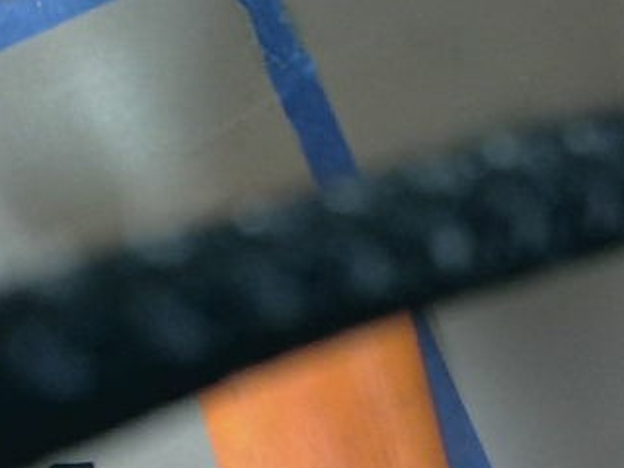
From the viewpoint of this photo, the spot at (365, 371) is 7.6 inches away.
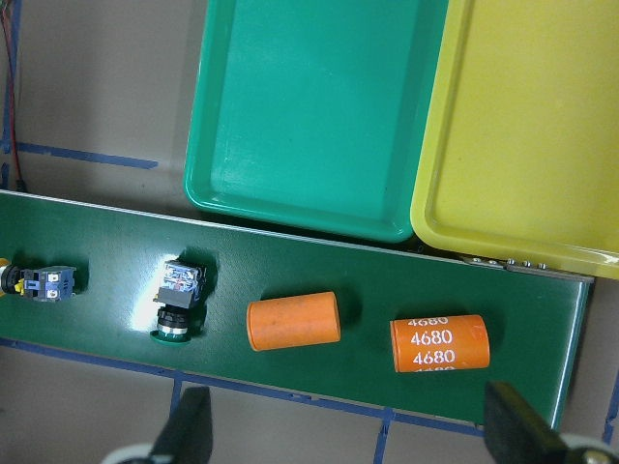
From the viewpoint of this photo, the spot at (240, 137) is 19.4 inches away.
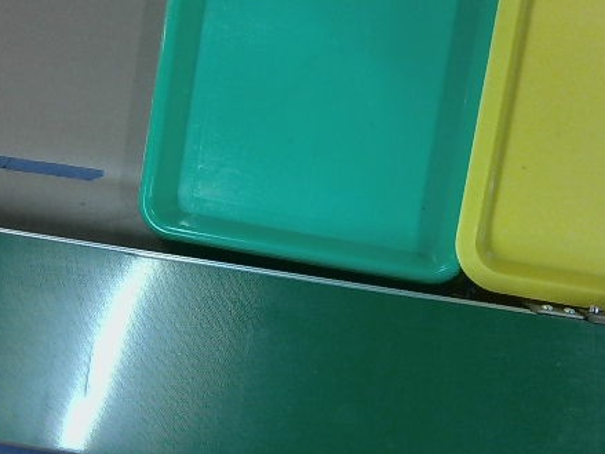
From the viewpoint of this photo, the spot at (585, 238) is 18.8 inches away.
